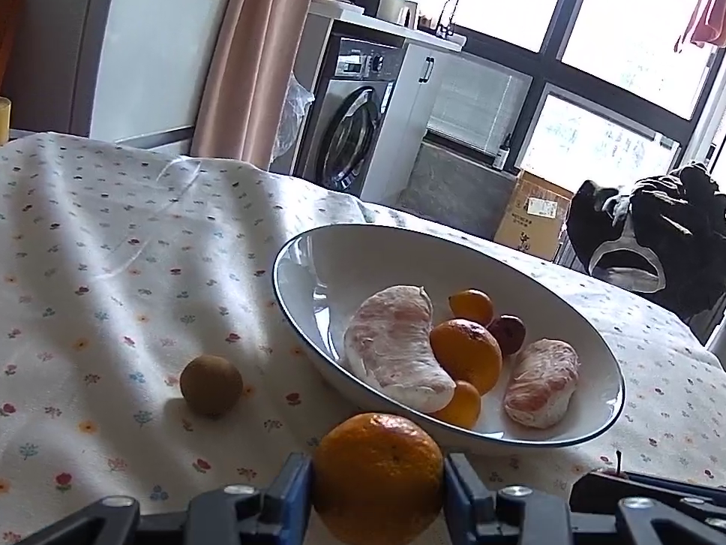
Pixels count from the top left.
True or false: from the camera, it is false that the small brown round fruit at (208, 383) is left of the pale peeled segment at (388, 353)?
False.
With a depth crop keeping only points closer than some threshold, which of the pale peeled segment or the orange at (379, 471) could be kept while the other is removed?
The orange.
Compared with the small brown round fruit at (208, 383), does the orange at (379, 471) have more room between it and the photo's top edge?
Yes.
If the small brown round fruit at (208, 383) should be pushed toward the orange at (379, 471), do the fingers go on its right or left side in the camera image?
Left.
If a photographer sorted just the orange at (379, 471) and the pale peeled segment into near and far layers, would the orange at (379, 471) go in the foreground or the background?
The foreground.
